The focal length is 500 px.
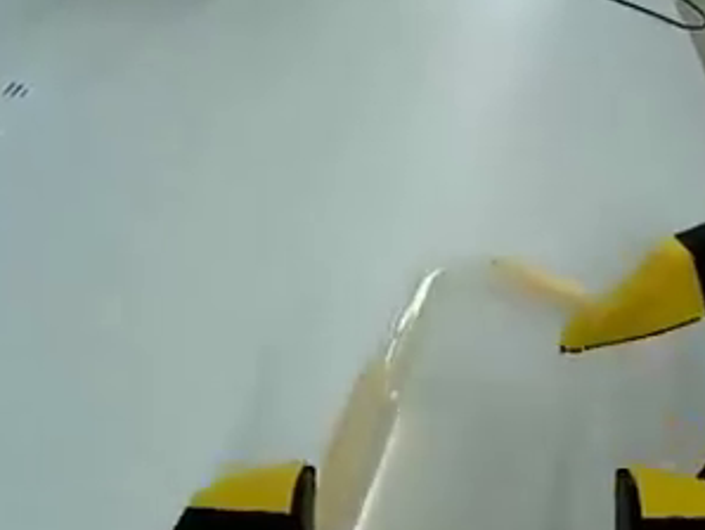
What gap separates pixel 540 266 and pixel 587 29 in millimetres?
354

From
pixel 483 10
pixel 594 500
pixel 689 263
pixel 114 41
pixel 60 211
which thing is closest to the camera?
pixel 689 263

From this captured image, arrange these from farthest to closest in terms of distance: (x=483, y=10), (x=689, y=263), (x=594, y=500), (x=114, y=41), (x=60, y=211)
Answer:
(x=483, y=10), (x=114, y=41), (x=60, y=211), (x=594, y=500), (x=689, y=263)

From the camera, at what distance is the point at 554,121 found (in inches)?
13.99

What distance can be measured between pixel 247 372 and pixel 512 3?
1.503 feet

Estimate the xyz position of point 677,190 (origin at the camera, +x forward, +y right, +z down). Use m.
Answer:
(0.336, 0.257, -0.059)

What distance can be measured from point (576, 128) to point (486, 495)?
0.29 meters

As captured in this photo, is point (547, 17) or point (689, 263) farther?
point (547, 17)

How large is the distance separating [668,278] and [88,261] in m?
0.26

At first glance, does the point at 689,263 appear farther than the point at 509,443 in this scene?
No

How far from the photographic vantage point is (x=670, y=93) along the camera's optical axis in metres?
0.42

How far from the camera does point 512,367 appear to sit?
9.39 inches

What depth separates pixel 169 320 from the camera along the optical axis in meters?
0.23

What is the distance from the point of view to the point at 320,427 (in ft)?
0.70

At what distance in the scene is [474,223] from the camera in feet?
0.94

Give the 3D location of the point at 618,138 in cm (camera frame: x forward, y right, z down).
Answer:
(35.9, 21.5, -10.5)

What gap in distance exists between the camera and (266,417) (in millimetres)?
212

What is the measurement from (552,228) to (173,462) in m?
0.25

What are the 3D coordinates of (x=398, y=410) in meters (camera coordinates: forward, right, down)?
(0.221, 0.019, 0.066)

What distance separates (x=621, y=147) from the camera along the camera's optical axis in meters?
0.35

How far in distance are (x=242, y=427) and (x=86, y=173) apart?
177mm

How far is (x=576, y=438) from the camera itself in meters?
0.22

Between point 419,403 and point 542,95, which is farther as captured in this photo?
point 542,95
